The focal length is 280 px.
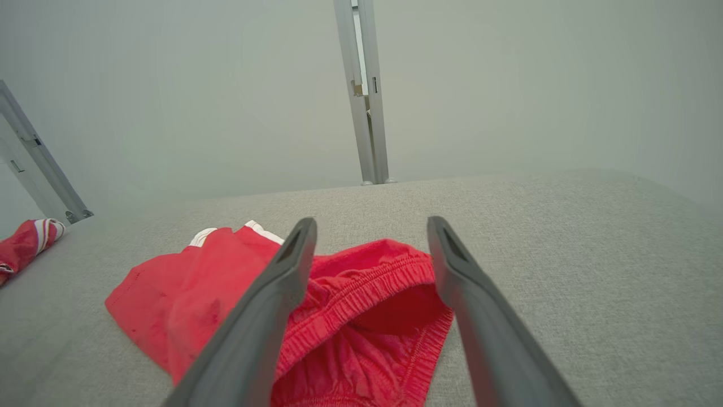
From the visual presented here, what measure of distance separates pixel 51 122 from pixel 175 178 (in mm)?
400

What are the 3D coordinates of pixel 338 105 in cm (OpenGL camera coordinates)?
(-5.8, 23.8, -68.9)

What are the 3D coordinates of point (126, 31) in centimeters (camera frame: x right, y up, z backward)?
(-57.2, 41.4, -64.7)

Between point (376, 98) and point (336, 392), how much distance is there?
626 mm

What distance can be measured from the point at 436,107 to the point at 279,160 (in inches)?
17.21

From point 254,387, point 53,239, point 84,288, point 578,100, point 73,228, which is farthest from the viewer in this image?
point 578,100

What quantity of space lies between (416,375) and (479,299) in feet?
0.477

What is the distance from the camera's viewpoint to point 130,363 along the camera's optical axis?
226 millimetres

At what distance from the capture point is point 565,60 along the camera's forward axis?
58.6 centimetres

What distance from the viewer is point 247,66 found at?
0.664 metres

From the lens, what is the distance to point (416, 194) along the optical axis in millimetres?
413

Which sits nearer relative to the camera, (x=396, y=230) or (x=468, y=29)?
(x=396, y=230)

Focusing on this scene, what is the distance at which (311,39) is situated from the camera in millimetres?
624

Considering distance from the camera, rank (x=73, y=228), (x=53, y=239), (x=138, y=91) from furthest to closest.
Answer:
(x=138, y=91)
(x=73, y=228)
(x=53, y=239)

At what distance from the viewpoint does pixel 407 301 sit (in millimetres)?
201

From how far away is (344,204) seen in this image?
0.408 meters

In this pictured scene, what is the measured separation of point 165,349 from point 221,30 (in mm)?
683

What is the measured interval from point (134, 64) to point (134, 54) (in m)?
0.025

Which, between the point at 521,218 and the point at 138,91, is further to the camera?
the point at 138,91

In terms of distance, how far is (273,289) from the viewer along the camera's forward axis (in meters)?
0.077

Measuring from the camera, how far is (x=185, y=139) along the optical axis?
2.526ft

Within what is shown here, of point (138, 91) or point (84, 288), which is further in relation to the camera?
point (138, 91)

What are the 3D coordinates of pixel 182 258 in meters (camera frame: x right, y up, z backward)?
(-0.196, -0.062, -0.300)
